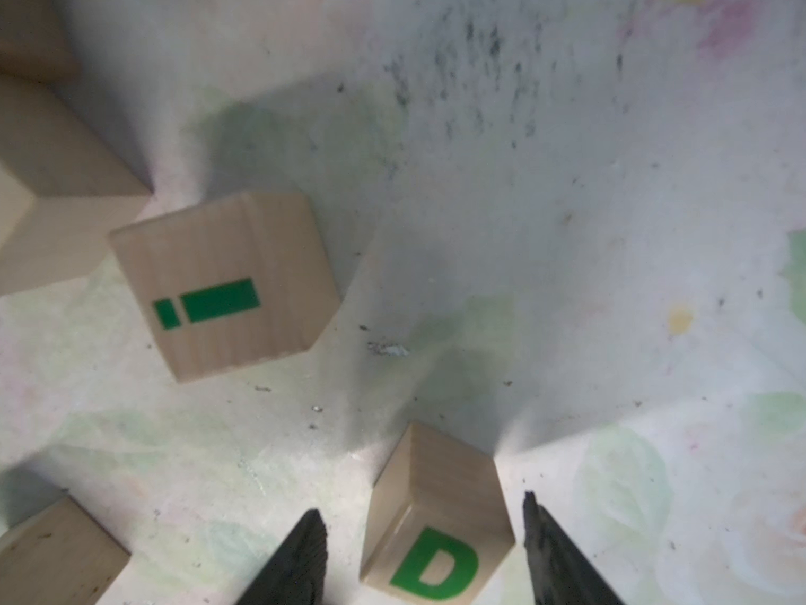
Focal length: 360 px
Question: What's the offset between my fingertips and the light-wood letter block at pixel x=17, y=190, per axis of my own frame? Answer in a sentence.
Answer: Go 7.0cm left, 7.8cm up and 0.1cm forward.

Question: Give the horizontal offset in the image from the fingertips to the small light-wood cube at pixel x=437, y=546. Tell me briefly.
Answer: Something like 0.5cm right.

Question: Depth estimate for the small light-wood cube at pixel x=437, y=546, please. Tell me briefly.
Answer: Looks like 8.6cm.

